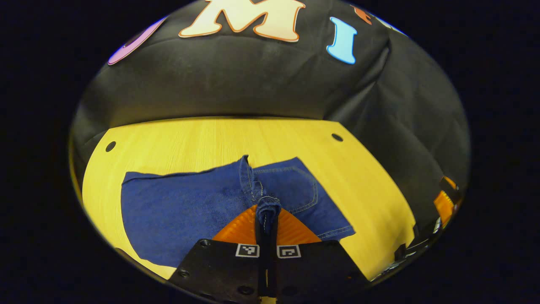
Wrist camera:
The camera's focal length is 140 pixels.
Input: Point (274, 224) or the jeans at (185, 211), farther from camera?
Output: the jeans at (185, 211)
